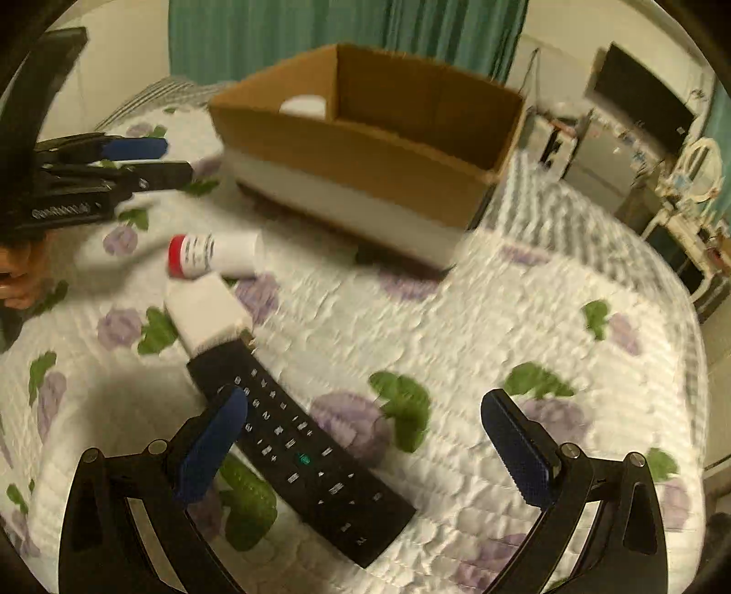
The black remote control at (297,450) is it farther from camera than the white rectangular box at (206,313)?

no

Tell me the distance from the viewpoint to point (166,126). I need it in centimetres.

27.2 cm

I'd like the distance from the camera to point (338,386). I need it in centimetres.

15.6 cm

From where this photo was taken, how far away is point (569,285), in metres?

0.201 m

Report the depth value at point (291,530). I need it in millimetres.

99 mm

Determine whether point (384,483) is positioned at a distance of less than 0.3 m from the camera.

yes

